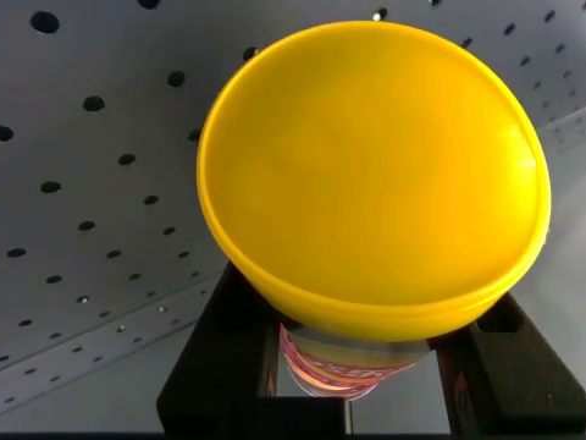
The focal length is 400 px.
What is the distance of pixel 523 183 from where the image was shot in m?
0.070

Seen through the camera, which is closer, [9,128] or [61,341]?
[9,128]

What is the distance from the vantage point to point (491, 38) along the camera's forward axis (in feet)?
0.695

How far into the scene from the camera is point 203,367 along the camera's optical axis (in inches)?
2.86

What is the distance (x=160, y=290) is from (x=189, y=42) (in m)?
0.147

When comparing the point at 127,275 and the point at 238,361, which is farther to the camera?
the point at 127,275

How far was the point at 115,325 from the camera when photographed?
0.246 m

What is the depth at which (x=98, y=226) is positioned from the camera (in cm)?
18.8

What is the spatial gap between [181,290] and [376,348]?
0.638 ft

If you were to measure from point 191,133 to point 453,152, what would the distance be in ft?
0.417

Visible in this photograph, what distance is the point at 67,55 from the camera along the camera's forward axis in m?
0.135

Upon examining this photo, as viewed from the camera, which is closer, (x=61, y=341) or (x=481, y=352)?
(x=481, y=352)

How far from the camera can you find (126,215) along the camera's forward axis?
0.631 feet

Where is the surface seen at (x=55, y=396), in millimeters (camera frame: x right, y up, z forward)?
(-148, -110, 257)

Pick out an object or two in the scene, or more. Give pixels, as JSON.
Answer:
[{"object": "yellow lid", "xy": [371, 183]}]

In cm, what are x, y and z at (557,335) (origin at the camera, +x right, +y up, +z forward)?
(18.3, -8.0, 26.2)

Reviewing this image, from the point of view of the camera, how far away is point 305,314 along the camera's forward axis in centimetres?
6.9

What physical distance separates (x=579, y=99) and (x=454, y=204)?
33.7 centimetres
